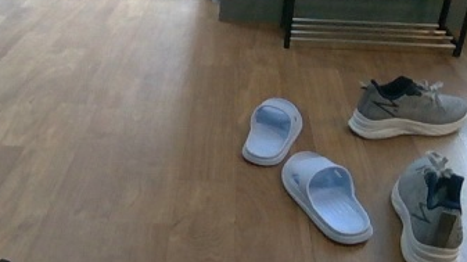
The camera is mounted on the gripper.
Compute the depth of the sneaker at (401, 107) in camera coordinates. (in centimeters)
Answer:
111.1 centimeters.
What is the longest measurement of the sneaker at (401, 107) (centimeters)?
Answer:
22.8 centimeters.
